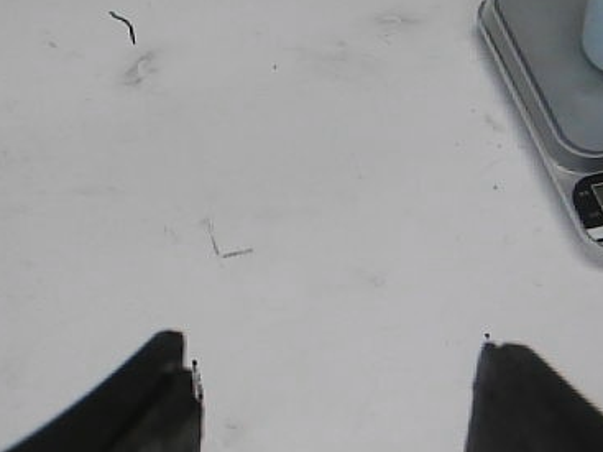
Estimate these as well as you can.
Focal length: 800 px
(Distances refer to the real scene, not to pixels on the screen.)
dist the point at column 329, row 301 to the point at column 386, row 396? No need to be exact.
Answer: Around 6 centimetres.
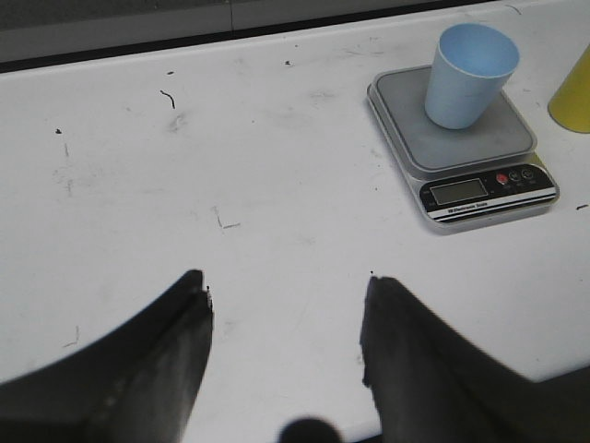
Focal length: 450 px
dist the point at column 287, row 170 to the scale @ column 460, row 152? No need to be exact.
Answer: Around 18 centimetres.
